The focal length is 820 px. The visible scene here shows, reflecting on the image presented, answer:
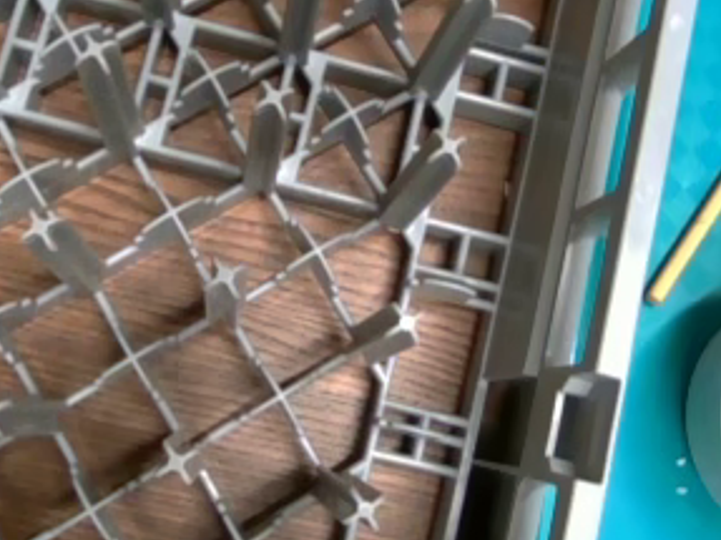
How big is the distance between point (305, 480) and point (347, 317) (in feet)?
0.207

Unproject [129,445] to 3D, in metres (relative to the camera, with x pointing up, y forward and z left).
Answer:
(-0.065, 0.291, 0.085)

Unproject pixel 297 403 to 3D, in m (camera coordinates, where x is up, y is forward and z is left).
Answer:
(-0.050, 0.304, 0.024)

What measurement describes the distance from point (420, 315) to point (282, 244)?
0.196 feet

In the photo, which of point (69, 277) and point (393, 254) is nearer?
point (69, 277)

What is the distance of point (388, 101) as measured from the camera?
32.3 cm

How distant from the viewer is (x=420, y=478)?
0.305m

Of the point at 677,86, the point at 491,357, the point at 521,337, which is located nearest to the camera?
the point at 677,86

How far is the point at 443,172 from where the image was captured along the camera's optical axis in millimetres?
250

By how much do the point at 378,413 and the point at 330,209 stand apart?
8.0cm

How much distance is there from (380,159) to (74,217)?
0.120 meters

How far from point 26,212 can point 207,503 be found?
0.127 m

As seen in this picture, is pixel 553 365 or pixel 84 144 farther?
pixel 84 144

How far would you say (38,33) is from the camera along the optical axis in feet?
1.003

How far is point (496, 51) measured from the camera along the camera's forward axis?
0.334 meters

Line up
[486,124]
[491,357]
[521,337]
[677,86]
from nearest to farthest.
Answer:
1. [677,86]
2. [521,337]
3. [491,357]
4. [486,124]

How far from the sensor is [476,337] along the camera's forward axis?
32.1 centimetres

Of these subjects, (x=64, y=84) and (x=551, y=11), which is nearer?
(x=64, y=84)

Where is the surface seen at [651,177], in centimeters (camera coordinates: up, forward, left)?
(2.6, 23.9, -8.2)

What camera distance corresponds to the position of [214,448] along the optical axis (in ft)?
0.971

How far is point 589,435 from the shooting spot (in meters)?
0.229

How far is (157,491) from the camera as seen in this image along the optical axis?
29.0 centimetres

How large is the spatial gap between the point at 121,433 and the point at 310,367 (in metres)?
0.074
